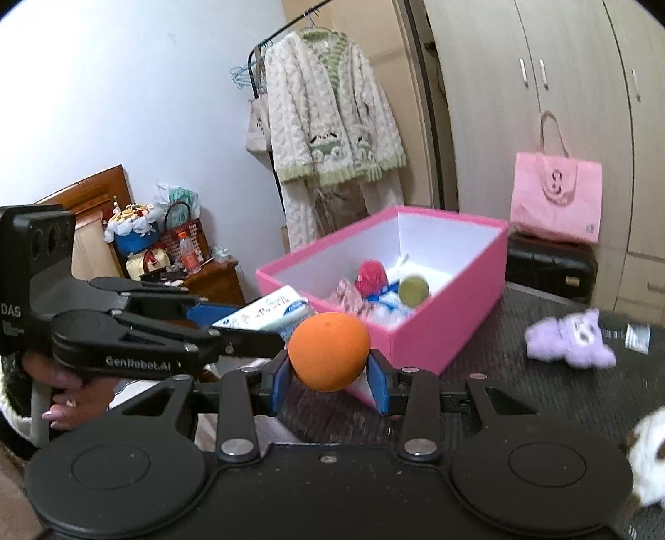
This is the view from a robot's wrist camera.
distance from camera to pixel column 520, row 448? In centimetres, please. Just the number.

4.8

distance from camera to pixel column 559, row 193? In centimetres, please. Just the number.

73.4

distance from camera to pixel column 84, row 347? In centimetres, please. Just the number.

11.3

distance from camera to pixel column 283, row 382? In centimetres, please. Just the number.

11.6

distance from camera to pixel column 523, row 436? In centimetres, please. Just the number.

5.1

